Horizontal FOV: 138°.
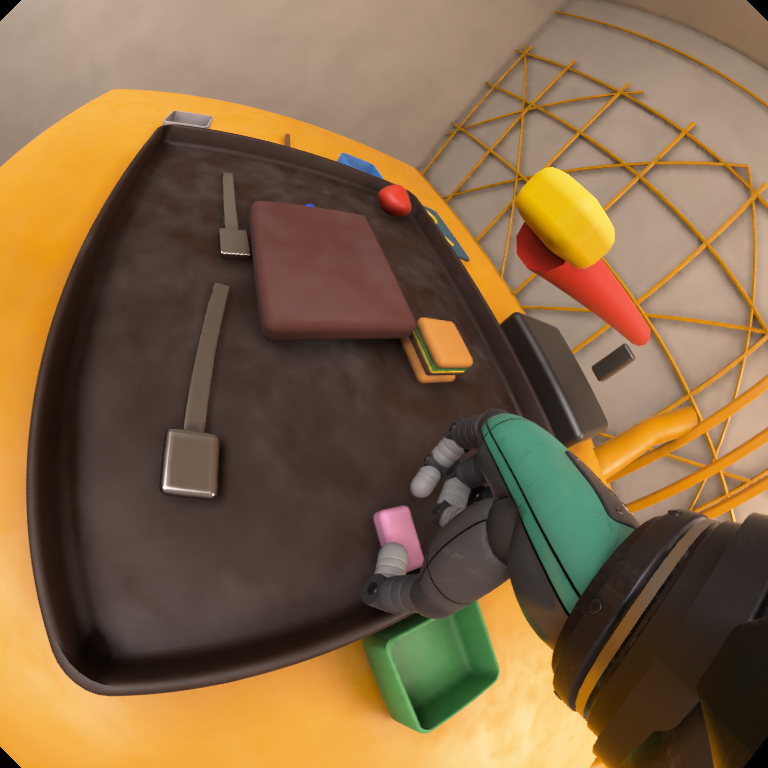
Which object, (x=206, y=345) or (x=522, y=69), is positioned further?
(x=522, y=69)

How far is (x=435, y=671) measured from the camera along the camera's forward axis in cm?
14.0

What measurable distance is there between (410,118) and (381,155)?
1.416m

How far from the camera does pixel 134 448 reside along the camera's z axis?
0.123 meters

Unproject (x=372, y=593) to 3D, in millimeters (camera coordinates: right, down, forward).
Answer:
(-5, 97, 125)

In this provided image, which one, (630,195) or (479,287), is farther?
(630,195)

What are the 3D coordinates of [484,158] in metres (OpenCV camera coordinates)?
(0.580, -1.302, 1.454)

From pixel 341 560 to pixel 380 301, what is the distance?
7.08 inches

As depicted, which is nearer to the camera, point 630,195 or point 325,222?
point 325,222

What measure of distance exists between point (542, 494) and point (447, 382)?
207 mm

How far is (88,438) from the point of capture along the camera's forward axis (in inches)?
4.30

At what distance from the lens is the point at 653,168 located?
758 millimetres

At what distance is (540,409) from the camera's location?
1.003 feet

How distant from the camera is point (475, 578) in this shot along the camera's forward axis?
84 millimetres

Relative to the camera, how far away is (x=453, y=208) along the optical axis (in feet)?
5.597

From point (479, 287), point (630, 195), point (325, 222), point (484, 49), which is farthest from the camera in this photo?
point (484, 49)

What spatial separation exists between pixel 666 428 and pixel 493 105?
203.5 centimetres

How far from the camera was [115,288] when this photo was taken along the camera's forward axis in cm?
15.1

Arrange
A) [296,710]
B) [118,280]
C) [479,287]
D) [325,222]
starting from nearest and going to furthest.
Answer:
1. [296,710]
2. [118,280]
3. [325,222]
4. [479,287]

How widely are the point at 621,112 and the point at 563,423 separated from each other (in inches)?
65.20

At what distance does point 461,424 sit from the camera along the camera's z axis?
0.165 metres

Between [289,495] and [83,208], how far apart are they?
315mm

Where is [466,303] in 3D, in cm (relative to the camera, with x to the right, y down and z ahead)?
(10.3, -10.1, 38.1)
